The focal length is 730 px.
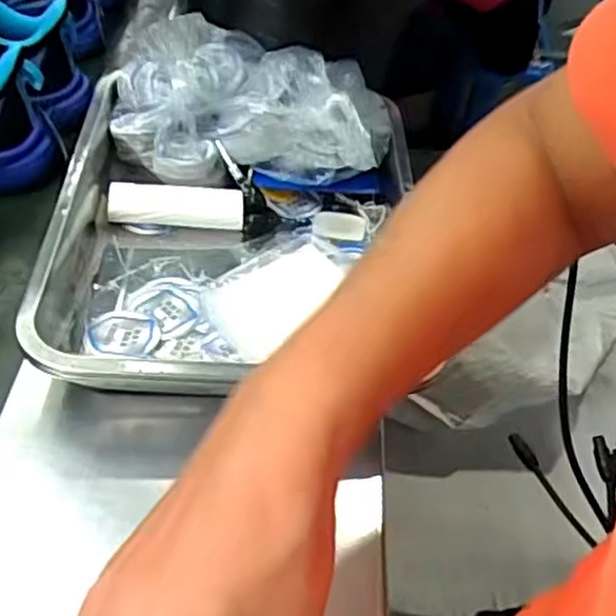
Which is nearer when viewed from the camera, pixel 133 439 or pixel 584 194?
pixel 584 194

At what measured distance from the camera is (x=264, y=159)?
60.2 centimetres

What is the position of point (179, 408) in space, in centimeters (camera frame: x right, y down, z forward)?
(-8.5, 6.7, 48.6)

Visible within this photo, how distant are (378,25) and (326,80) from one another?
0.352 m

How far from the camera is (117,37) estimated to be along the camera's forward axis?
900mm

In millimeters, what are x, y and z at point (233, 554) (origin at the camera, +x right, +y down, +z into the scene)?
(-20, 67, 198)

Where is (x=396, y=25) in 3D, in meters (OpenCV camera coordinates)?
(0.112, -0.358, 0.928)

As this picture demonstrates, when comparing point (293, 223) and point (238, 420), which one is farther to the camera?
point (293, 223)

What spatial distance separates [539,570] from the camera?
100.8 cm

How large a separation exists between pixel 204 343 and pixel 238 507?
300mm

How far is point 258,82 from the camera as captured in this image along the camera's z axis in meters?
0.598

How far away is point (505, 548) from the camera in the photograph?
1026 mm

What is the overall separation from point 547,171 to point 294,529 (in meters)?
0.185

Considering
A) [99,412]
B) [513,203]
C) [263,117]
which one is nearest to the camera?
[513,203]

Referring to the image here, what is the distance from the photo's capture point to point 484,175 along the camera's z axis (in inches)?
11.52

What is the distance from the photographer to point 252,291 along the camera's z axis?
51.3cm

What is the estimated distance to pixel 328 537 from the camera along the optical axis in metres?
0.209

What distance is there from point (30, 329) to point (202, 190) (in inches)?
8.35

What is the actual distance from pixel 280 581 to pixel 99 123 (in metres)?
0.511

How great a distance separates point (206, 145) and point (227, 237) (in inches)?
3.27

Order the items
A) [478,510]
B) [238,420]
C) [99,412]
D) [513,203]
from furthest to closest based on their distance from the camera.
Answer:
[478,510]
[99,412]
[513,203]
[238,420]

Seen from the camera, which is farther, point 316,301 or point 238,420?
point 316,301

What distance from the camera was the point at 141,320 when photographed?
50.8cm
